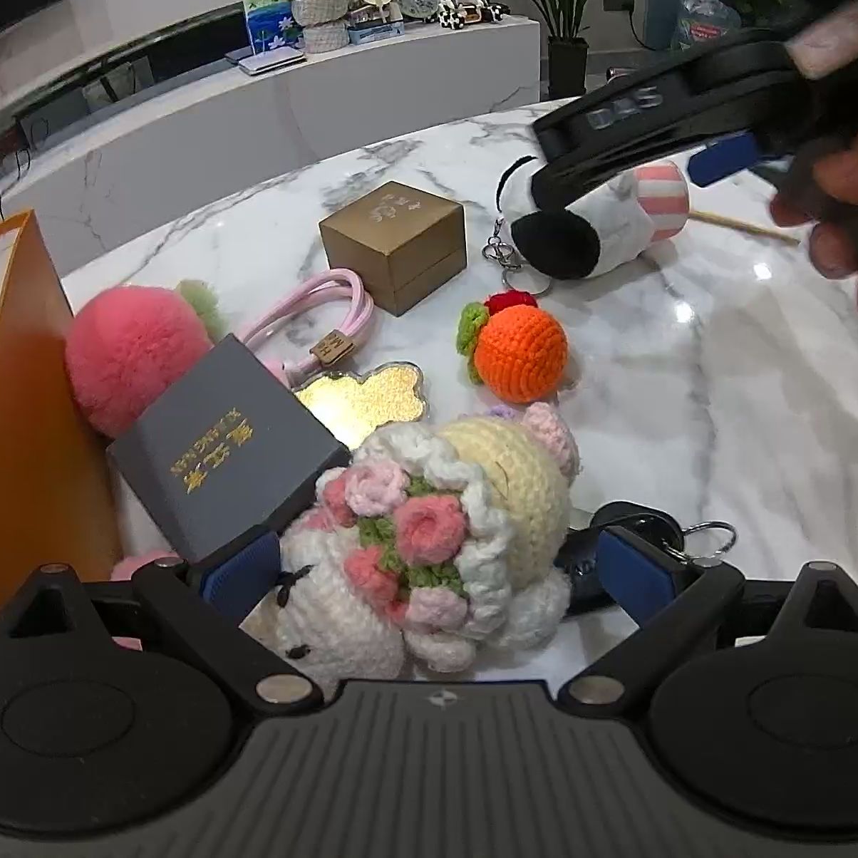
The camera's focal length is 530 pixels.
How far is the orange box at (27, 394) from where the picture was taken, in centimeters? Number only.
14.4
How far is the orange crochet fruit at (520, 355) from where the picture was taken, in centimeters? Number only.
21.5
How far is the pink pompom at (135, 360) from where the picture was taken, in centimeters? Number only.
20.8
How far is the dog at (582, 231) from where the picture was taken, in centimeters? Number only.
23.8
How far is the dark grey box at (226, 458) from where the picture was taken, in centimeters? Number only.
18.2
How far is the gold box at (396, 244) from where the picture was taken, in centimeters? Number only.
25.6
